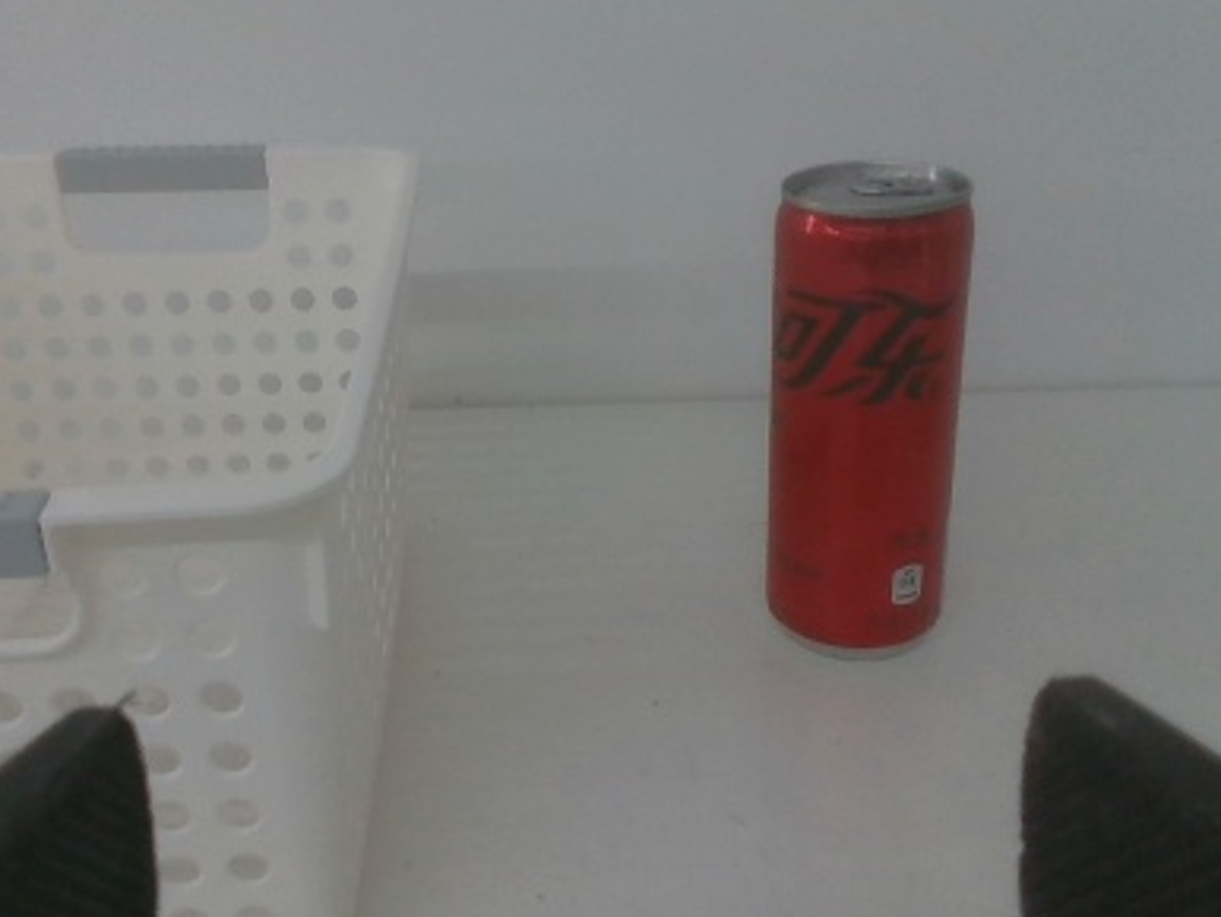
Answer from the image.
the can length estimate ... 14.8 cm.
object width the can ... 5.2 cm.
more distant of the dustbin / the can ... The can.
